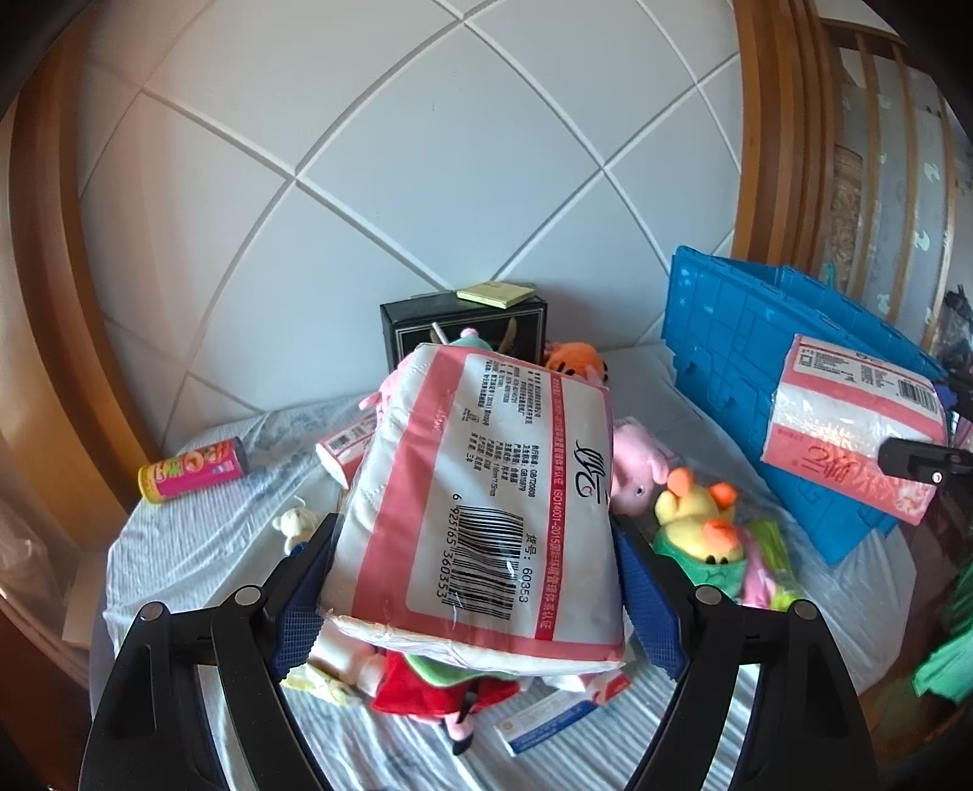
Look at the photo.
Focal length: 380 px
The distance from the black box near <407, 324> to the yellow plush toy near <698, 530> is 50.4cm.
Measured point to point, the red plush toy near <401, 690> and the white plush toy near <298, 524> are 26.3cm apart.
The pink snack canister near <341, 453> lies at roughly 51.0cm from the camera.
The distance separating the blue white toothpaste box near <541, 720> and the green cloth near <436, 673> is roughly 12.6cm.
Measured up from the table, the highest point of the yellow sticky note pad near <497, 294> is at 19.5cm.
